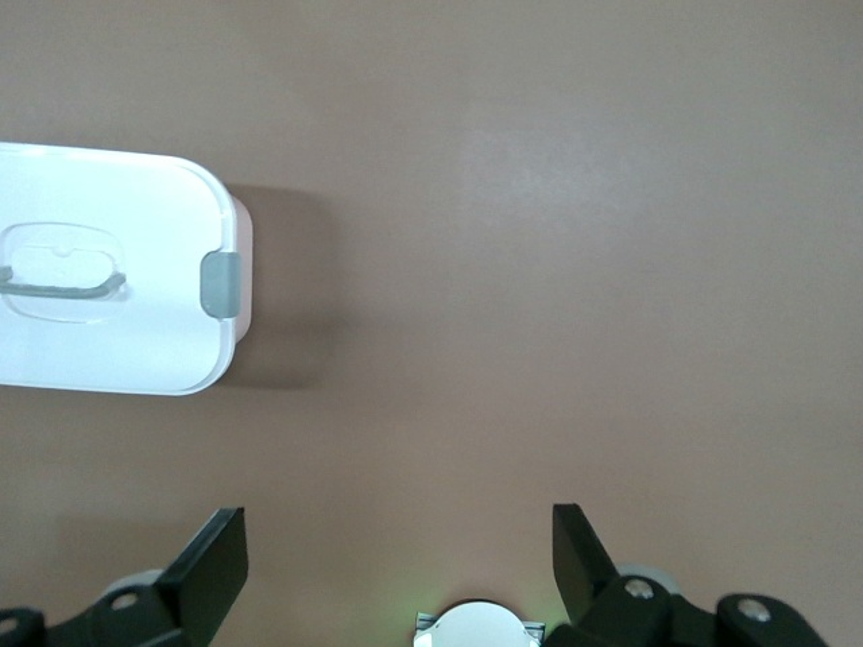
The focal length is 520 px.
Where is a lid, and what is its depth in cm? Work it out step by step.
Pixel: (122, 259)
Edges: (120, 152), (120, 391)
Size in the image = 391 - 152 = 239 px
Real size: about 23.5 cm
Distance = focal length * real size / size in the image = 520 * 23.5 / 239 = 51.1 cm
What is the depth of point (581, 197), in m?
0.649
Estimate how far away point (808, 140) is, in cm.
63.7
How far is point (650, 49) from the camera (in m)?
0.619
